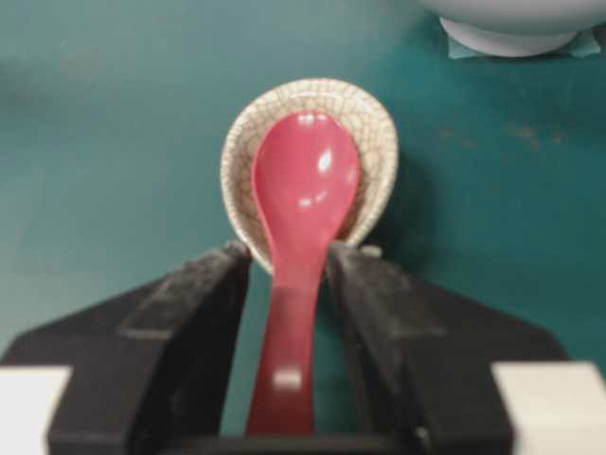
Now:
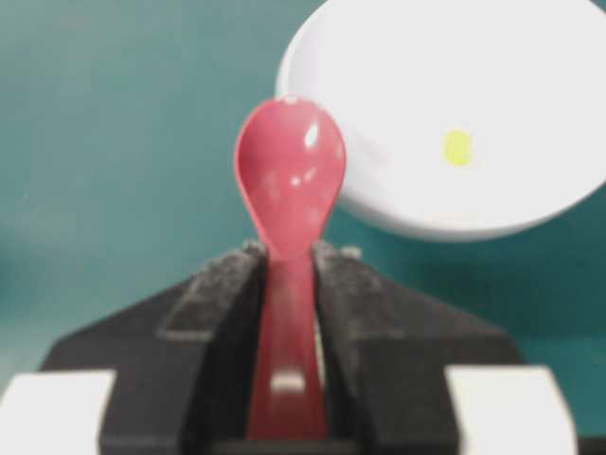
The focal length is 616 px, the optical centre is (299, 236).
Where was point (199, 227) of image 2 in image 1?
[255, 65]
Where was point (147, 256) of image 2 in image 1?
[198, 90]
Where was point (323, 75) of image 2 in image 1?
out of view
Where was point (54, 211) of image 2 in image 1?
[101, 55]
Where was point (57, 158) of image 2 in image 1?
[107, 13]
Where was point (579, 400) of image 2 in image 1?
out of view
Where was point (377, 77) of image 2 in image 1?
out of view
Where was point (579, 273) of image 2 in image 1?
out of view
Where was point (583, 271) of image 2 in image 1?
out of view
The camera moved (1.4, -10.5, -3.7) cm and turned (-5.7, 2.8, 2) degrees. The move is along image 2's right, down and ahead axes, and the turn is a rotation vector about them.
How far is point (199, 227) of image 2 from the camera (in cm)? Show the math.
Same point in image 1: (255, 65)
Lens distortion: small
Without the rotation = (255, 65) rotated by (5.7, -2.8, -2) degrees = (215, -2)
Parallax in y = -2 - 227 = -229 px
Pixels from centre = -2 - 236 = -238 px
Depth = (focal length * move down - pixels from centre * move ahead) / parallax = (616 * (-10.5) - (-238) * (-3.7)) / (-229) = (-6468 - 880.6) / (-229) = -7348.6 / (-229) = 32.1 cm
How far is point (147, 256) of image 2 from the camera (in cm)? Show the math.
Same point in image 1: (198, 90)
Lens distortion: small
Without the rotation = (198, 90) rotated by (5.7, -2.8, -2) degrees = (157, 26)
Parallax in y = 26 - 256 = -230 px
Pixels from centre = 26 - 236 = -210 px
Depth = (focal length * move down - pixels from centre * move ahead) / parallax = (616 * (-10.5) - (-210) * (-3.7)) / (-230) = (-6468 - 777) / (-230) = -7245 / (-230) = 31.5 cm
